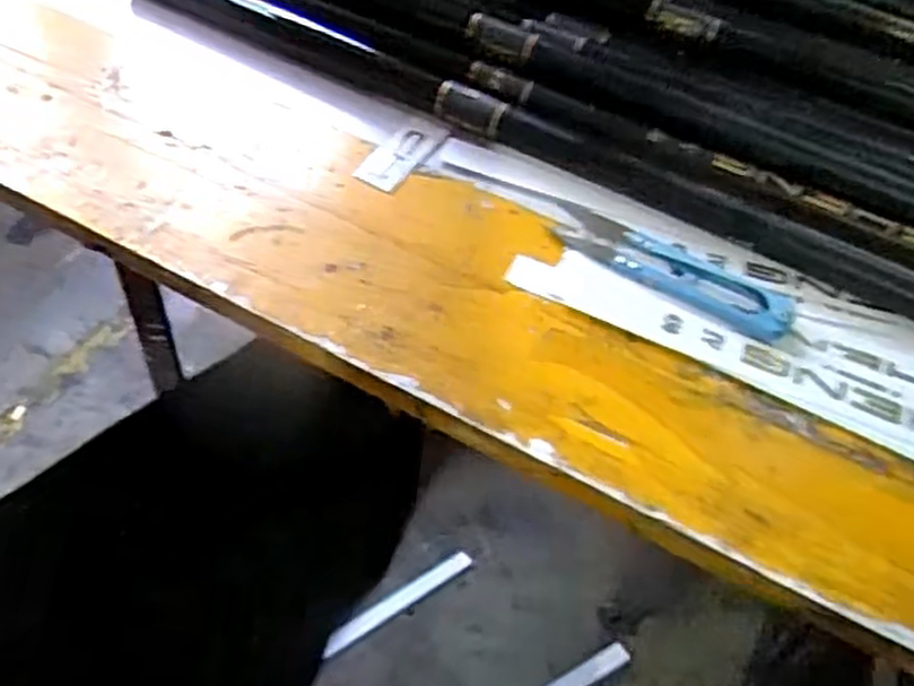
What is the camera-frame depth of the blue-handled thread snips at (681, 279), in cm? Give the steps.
Opposite edges: (585, 238), (788, 335)
True size parallel to the image plane ≈ 8.9 cm
Size in pixels = sqrt((788 - 585)^2 + (335 - 238)^2) = 225 px
Focal length ≈ 860 px
Distance from the camera = focal length * true size / size in pixels = 860 * 8.9 / 225 = 34.0 cm
